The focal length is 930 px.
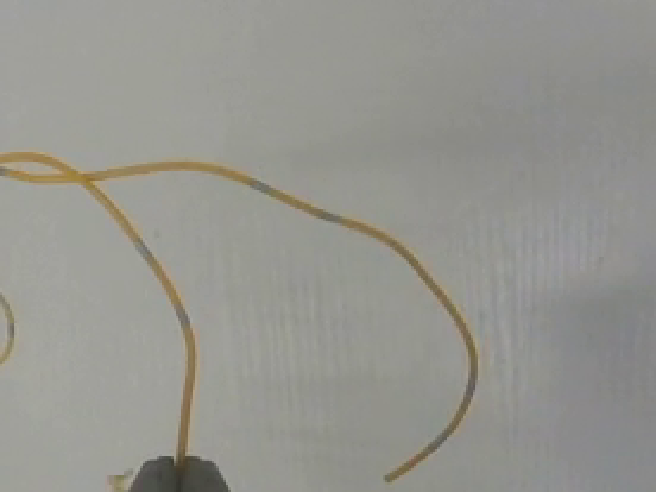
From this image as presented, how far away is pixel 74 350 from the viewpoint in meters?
0.407

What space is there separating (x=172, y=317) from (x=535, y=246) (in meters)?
0.149

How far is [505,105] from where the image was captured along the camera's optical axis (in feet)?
1.150

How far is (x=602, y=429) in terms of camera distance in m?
0.335

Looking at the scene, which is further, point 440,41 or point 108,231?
point 108,231

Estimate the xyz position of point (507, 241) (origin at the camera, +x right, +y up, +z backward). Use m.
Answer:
(0.064, 0.001, -0.348)

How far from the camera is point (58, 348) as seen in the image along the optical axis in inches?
16.16

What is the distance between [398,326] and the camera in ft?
1.179

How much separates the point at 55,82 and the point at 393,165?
161 millimetres

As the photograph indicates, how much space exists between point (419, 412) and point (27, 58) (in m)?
0.237

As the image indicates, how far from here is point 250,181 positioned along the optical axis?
0.382 metres

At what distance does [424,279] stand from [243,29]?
0.125 metres

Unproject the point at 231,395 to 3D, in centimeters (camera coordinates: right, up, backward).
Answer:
(-3.9, -6.2, -38.1)

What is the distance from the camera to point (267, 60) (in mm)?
381

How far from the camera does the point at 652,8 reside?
336 mm

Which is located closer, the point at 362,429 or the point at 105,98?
the point at 362,429

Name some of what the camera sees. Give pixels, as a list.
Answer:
- orange-yellow cable (131,172)
